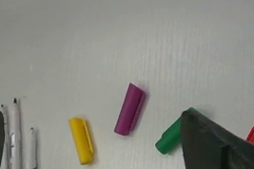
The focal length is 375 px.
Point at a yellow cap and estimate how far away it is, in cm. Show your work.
Pixel: (81, 141)
Edge pixels: (77, 117), (90, 164)
Size in the image = sqrt((90 - 77)**2 + (164 - 117)**2) = 49 px
True size ~ 4.2 cm
Depth = focal length * true size / size in the image = 375 * 4.2 / 49 = 32.1 cm
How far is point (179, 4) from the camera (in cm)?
30.1
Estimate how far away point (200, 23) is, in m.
0.286
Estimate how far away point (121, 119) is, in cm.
29.7
